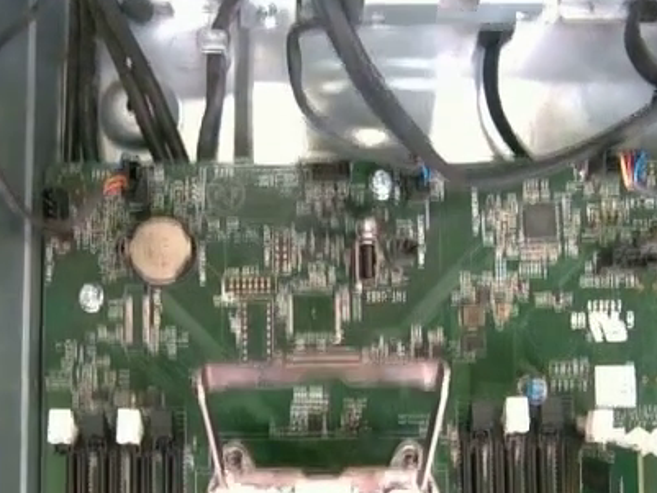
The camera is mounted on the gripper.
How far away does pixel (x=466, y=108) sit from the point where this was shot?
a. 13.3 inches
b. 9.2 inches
b

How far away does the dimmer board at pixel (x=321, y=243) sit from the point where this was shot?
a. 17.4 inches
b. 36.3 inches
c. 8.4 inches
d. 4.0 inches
c

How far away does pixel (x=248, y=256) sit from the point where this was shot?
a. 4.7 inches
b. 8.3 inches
b

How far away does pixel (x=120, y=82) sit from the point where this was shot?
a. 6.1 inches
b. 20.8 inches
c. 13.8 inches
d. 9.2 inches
d

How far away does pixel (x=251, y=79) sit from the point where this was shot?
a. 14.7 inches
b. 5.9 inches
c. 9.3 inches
c

